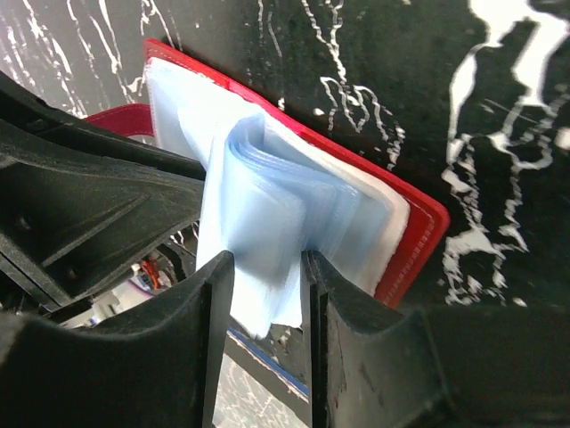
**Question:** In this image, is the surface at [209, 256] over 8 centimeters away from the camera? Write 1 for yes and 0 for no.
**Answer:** 1

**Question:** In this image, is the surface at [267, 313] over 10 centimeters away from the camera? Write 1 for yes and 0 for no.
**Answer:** 1

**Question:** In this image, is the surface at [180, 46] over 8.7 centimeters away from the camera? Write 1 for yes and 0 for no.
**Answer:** 1

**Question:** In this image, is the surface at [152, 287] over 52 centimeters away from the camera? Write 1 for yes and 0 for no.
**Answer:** 0

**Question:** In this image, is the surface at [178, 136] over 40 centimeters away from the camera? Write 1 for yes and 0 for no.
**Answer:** 0

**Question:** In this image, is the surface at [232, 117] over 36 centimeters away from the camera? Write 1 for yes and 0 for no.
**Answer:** 0

